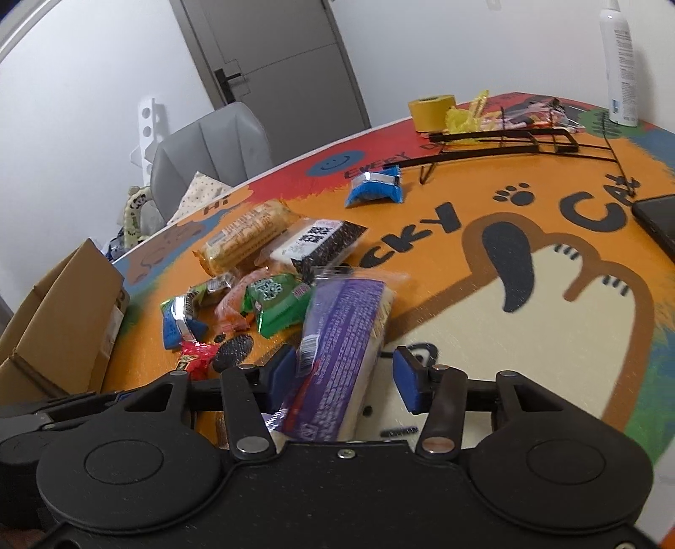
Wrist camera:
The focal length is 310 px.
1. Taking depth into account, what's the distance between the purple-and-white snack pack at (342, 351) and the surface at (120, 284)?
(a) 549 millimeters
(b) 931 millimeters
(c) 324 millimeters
c
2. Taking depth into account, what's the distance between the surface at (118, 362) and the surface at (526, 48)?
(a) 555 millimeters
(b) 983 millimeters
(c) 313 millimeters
b
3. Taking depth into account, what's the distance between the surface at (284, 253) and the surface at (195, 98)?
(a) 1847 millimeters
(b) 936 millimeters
a
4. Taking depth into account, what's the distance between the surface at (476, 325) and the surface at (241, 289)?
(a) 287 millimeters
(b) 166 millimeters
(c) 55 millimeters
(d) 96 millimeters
b
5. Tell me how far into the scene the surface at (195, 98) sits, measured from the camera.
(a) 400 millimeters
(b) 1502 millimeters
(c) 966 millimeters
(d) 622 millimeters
b
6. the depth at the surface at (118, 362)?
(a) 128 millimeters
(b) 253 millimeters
b
